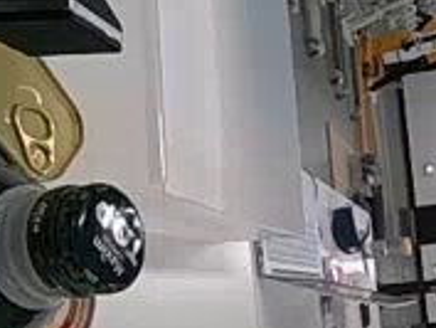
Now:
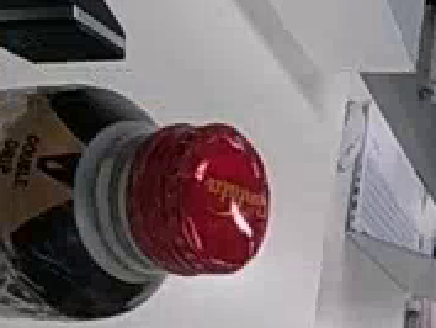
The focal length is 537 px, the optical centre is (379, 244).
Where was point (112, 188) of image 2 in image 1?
moved
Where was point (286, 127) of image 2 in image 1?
[216, 316]
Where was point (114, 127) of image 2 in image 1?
moved
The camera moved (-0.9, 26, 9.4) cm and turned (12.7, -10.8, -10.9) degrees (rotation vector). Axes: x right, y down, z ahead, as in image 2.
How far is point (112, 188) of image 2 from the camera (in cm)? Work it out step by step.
In image 1: it moved, so can't triangulate
Depth by eye ≈ 12.6 cm
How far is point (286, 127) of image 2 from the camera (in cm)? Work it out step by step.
In image 1: (216, 316)
Lens distortion: small
Without the rotation = (216, 316) rotated by (-12.7, 10.8, 10.9) degrees = (294, 413)
Disparity in y = 413 − 127 = 286 px
Pixels from centre = 413 − 244 = 169 px
Depth = (focal length × move down − pixels from centre × move ahead) ÷ disparity = (537 × 26 − 169 × 9.4) ÷ 286 = (13962 − 1588.6) ÷ 286 = 12373.4 ÷ 286 = 43.3 cm
